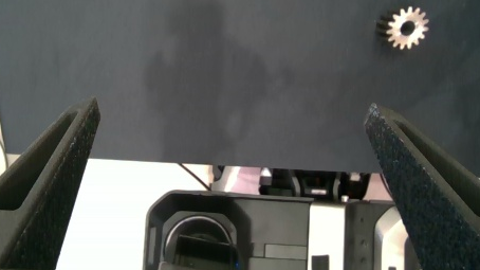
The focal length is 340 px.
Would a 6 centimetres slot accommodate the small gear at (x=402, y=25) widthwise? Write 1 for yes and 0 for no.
1
